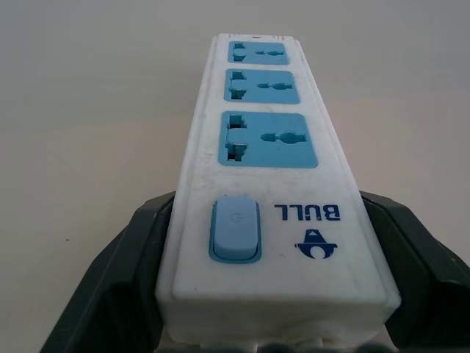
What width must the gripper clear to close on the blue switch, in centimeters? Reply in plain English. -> 1.2cm, roughly.
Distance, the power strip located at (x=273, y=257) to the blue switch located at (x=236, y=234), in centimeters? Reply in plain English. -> Roughly 1.0cm in a straight line.
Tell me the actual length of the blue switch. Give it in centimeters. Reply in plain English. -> My estimate is 1.7cm.
